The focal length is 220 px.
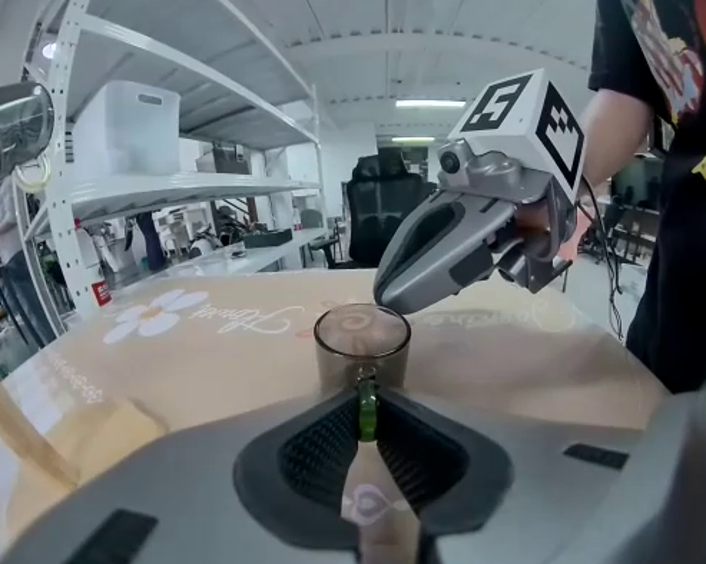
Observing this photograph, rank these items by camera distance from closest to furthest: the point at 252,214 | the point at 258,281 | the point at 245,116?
1. the point at 258,281
2. the point at 245,116
3. the point at 252,214

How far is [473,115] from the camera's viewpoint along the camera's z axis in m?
0.13

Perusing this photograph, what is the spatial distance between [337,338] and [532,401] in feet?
0.45

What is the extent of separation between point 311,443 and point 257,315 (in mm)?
204

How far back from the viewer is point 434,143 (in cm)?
438.0

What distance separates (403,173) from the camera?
48.12 inches

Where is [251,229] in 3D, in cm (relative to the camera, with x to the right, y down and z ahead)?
(-108.0, -55.3, 215.3)

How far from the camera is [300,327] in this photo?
0.717 feet

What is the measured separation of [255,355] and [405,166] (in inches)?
52.78

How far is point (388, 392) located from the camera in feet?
0.32

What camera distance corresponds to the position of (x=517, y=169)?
10.3cm

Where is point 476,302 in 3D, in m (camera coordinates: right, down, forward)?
(0.142, 0.024, 0.227)

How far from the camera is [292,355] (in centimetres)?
17.7

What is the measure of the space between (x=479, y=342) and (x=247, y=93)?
48.98 inches

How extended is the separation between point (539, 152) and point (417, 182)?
127.8 cm

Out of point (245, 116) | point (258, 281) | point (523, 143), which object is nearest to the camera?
point (523, 143)

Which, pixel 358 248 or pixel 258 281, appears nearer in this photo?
pixel 258 281

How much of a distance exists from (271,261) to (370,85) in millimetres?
3675

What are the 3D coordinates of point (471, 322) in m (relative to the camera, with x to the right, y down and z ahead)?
(0.118, 0.041, 0.195)

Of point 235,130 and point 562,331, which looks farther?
point 235,130

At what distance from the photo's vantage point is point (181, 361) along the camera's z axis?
0.17 meters

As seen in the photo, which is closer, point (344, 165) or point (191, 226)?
point (191, 226)

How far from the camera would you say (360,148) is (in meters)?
4.49
